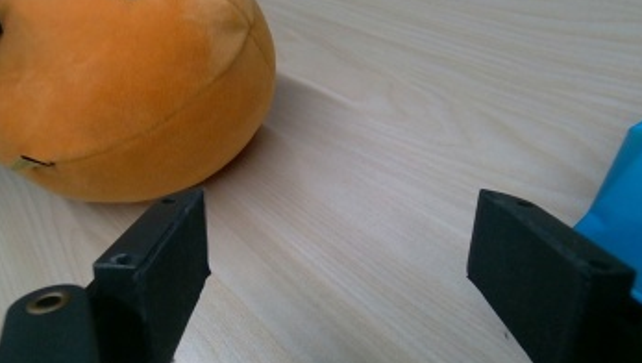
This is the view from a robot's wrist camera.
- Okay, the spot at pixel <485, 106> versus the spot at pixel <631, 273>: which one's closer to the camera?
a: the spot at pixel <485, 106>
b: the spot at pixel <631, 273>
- b
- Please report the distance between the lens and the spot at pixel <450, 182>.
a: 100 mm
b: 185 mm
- b
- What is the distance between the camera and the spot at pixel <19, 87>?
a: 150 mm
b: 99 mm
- a
